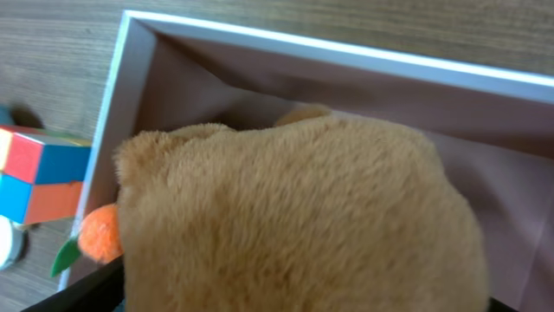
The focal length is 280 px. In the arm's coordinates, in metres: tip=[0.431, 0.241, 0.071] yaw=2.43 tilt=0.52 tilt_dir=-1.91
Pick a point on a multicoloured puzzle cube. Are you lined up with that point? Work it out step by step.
Multicoloured puzzle cube: at (43, 155)
Going straight down, the gripper lands at: (273, 258)
Offset right in the image: about -0.147 m
Offset up in the image: about 0.037 m
Image right, in the arm's axes = (cos(yaw), sin(yaw)) = (cos(2.43), sin(2.43)) = (-0.757, 0.653)
Image up, in the arm's axes = (-sin(yaw), cos(yaw)) = (-0.653, -0.757)
Move = offset right * image right + offset up * image up = -0.147 * (-0.757, 0.653) + 0.037 * (-0.653, -0.757) = (0.087, -0.124) m
Target = tip + move = (0.431, 0.241) + (0.087, -0.124) = (0.518, 0.117) m
Length of the move = sqrt(0.087^2 + (-0.124)^2) = 0.151 m
Lined up (within 0.02 m)? 0.151 >= 0.02, so no
